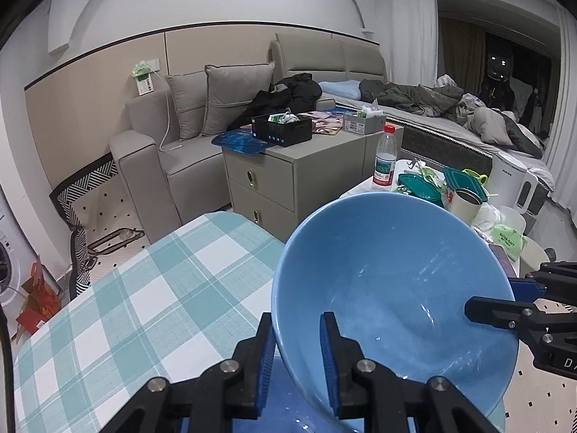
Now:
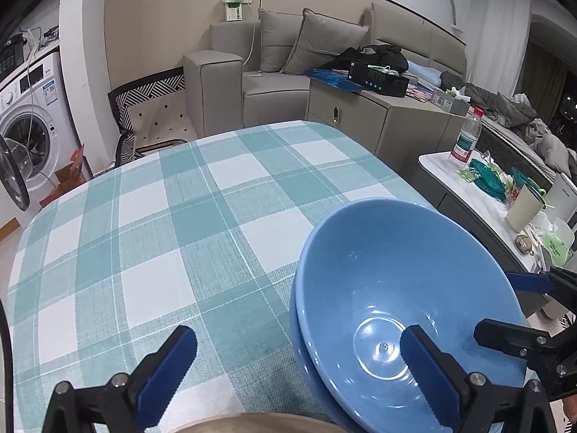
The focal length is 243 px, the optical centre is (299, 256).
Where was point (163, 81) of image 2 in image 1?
[96, 171]
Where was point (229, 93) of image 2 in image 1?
[152, 179]
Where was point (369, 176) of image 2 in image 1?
[267, 269]
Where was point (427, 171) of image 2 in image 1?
hidden
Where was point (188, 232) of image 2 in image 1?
[127, 372]
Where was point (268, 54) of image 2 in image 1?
[185, 120]
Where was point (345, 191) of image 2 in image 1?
[242, 298]
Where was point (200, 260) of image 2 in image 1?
hidden
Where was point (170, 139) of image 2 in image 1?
[117, 229]
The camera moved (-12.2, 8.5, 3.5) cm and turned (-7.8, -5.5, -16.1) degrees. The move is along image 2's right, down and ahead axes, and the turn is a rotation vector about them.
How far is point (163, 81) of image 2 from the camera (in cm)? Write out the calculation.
Match in image 1: (96, 171)
Lens distortion: too large to triangulate
Depth by eye ≈ 107.9 cm
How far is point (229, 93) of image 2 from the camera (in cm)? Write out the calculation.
Match in image 1: (152, 179)
Lens distortion: too large to triangulate
Depth by eye ≈ 81.3 cm
